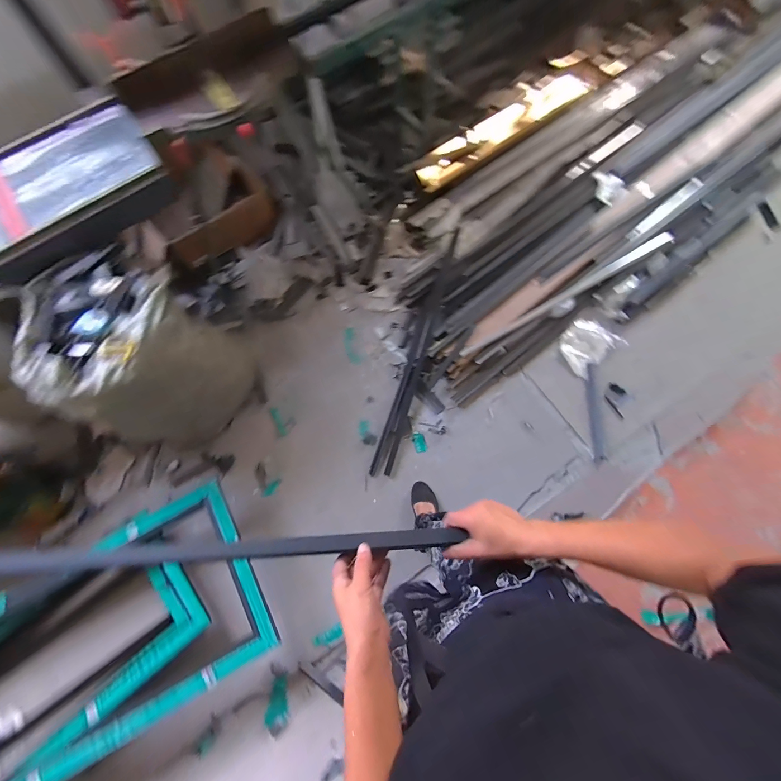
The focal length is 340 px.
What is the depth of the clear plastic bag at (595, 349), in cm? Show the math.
Edge pixels: (572, 372), (618, 335)
Actual size ≈ 26.6 cm
Apparent size = √((618 - 572)² + (372 - 335)²) = 59 px
Distance from the camera = focal length · actual size / apparent size = 340 · 26.6 / 59 = 153.3 cm
